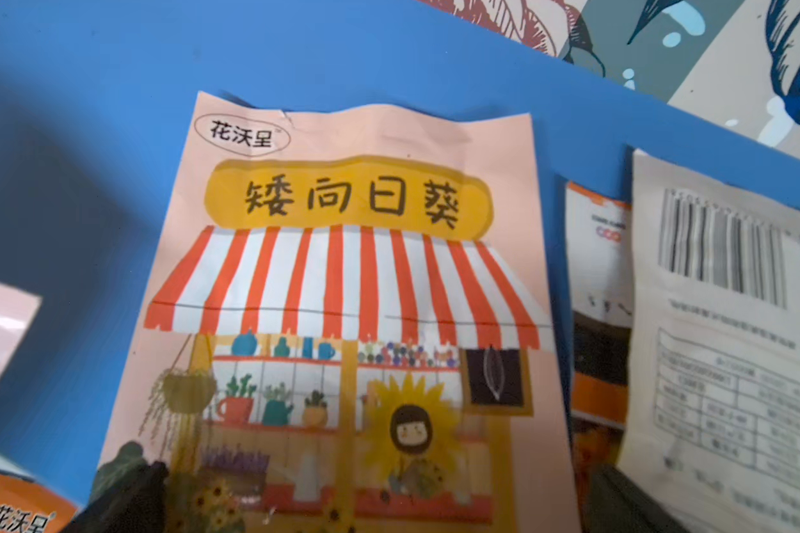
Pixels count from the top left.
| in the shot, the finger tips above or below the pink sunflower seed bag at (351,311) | below |
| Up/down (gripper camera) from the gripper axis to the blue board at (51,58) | up |
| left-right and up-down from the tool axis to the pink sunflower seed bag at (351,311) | 0.5 cm left, 2.0 cm up |
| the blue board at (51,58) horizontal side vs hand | left |
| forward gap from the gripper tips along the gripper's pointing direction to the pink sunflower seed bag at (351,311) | 3.2 cm |
